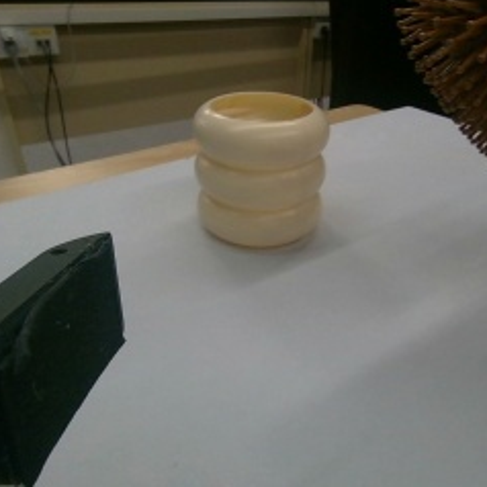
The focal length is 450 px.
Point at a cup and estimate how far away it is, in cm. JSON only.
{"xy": [260, 168], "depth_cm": 31.0}
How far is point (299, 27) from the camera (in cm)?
181.2
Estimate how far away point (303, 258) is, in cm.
34.5
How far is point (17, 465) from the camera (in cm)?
6.0
